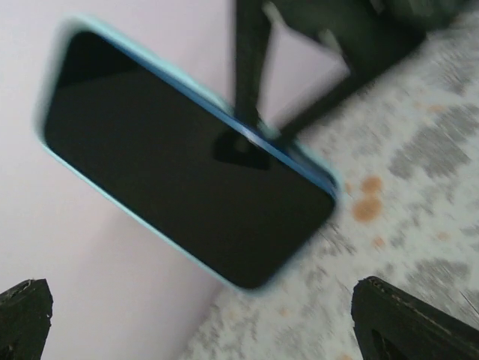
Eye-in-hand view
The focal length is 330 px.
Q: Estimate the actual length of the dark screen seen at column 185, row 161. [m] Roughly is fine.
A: approx. 0.14 m
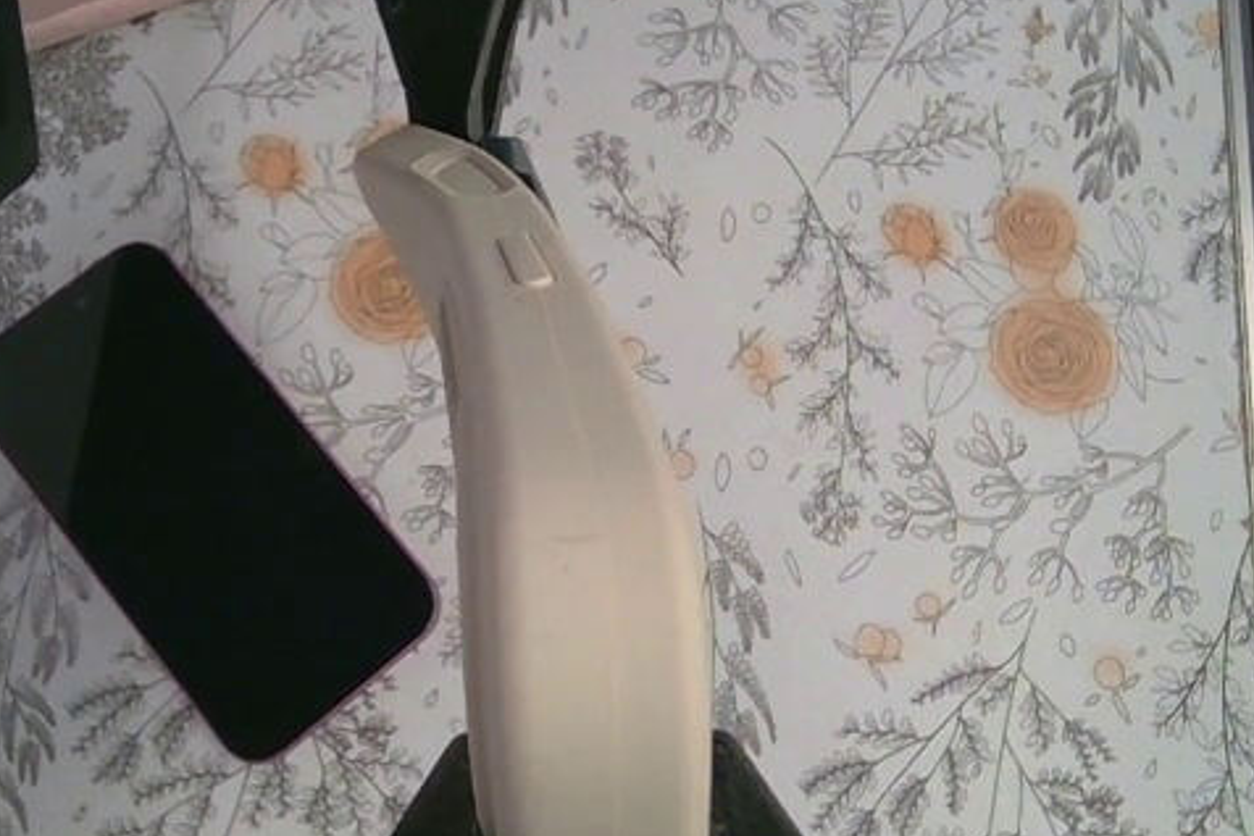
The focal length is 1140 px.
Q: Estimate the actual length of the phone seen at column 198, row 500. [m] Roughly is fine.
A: approx. 0.15 m
